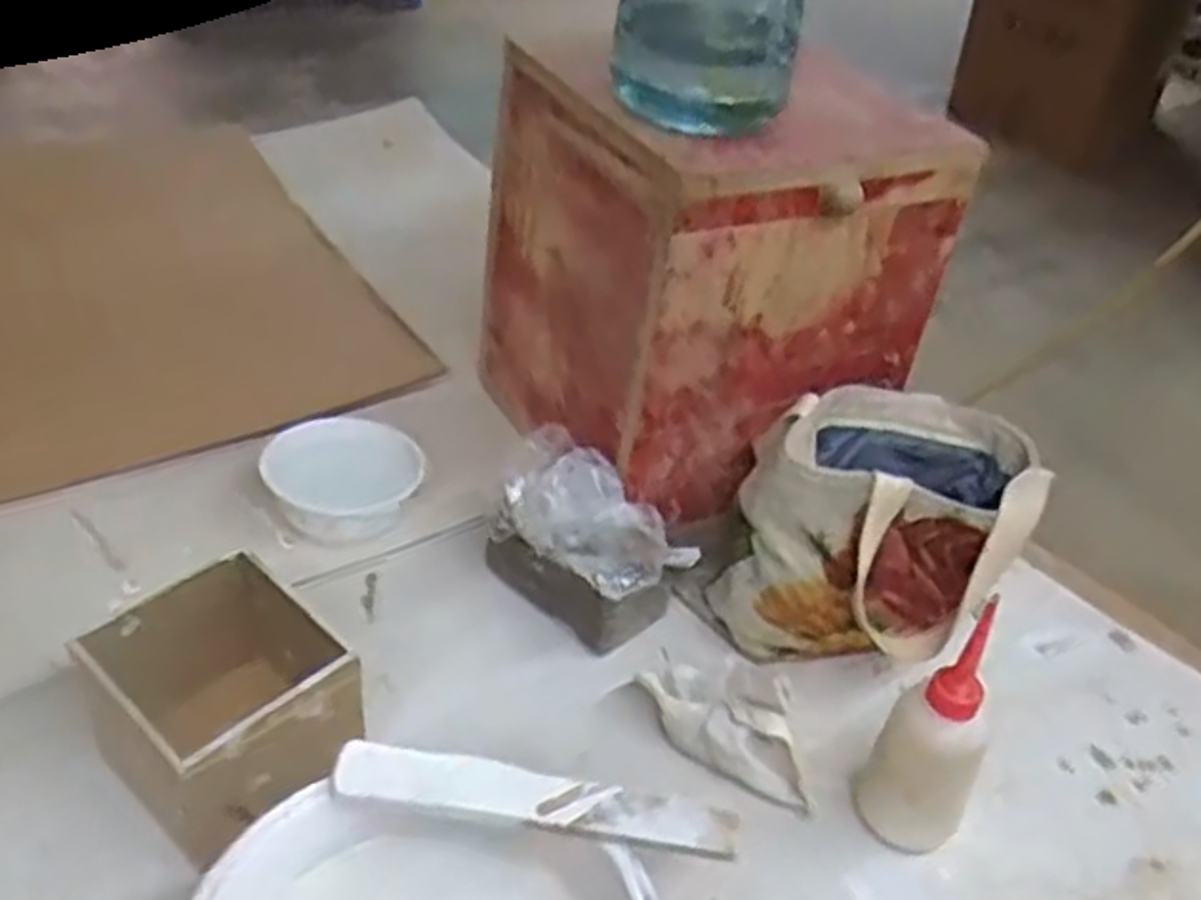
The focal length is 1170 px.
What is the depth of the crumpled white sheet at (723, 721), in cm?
73.5
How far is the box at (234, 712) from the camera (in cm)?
66.5
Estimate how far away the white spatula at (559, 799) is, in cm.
58.8
